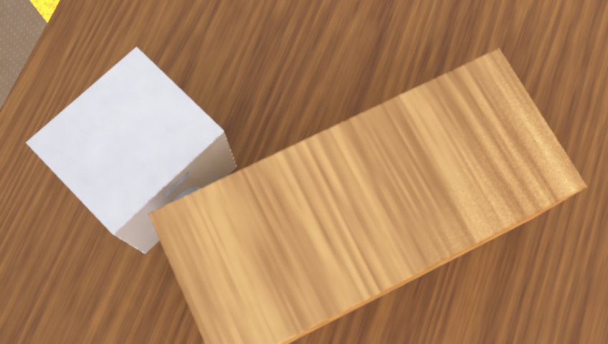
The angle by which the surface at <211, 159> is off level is 90 deg.
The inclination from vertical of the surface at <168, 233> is 90 deg.
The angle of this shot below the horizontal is 74 deg.
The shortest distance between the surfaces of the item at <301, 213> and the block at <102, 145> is 0.9 centimeters.
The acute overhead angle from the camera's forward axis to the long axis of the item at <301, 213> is 64 deg.
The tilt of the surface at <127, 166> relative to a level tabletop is 0 deg.
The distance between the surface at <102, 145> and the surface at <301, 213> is 10.8 centimeters.
